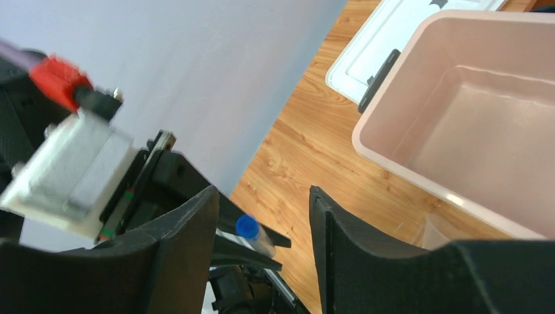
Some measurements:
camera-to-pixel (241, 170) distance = 788 mm.
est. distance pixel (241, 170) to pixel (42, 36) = 498 mm.
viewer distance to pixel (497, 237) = 363 mm.
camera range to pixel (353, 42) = 617 mm.
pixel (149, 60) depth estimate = 537 mm.
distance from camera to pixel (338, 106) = 600 mm.
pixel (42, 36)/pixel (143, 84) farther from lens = Pixel (143, 84).
